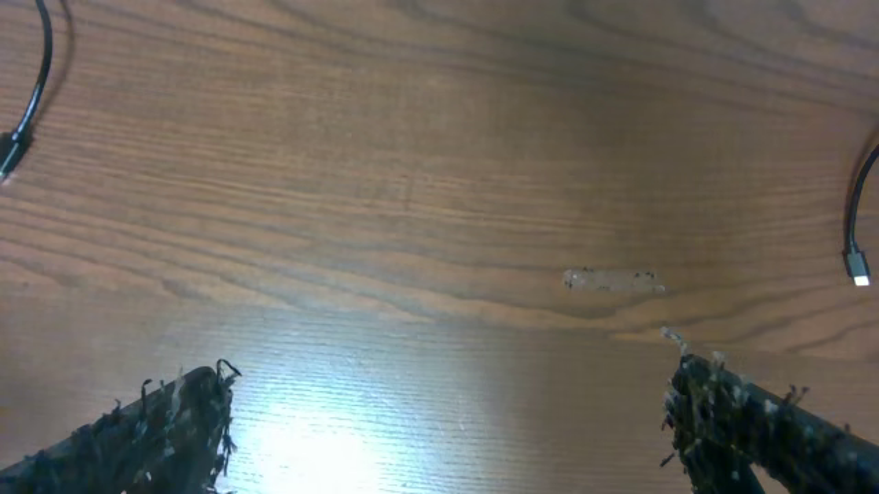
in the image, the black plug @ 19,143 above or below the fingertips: above
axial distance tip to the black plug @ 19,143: 25.7cm
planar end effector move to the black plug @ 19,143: 31.2cm to the left; 0.3cm up
